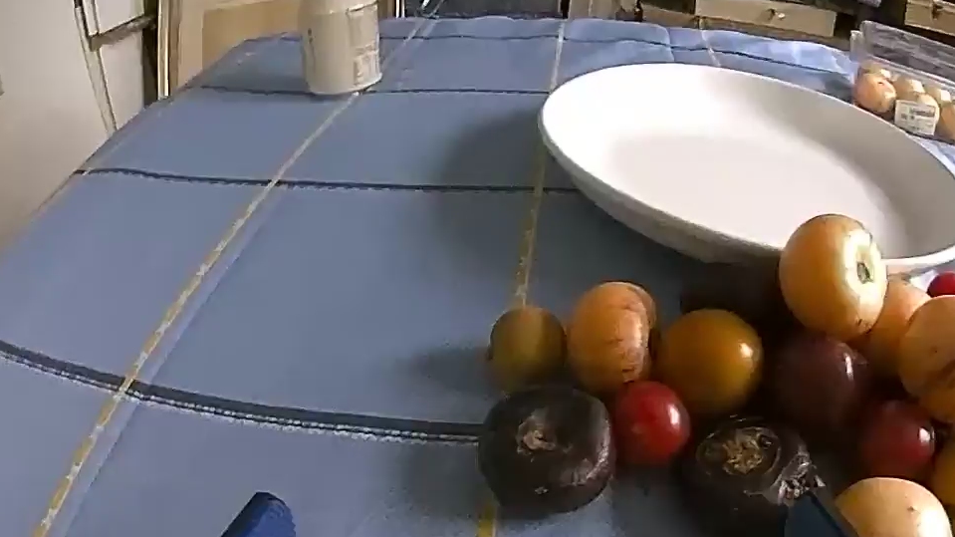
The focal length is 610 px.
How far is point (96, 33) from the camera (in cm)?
104.2
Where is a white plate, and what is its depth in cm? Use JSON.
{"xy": [713, 164], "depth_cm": 35.9}
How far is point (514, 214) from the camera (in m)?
0.314
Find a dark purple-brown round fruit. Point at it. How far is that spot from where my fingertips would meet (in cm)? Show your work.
Where the fingertips would meet: pixel (541, 483), depth ≈ 13.1 cm
Dark purple-brown round fruit: pixel (547, 452), depth ≈ 17.6 cm
Ahead = object depth − fingertip depth = 17.6 − 13.1 = 4.5 cm
Right of the fingertips ≈ 0.2 cm
Down from the fingertips ≈ 0.3 cm
Distance = √(ahead² + right² + down²) = √(4.5² + 0.2² + 0.3²) = 4.5 cm
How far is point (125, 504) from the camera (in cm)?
17.0
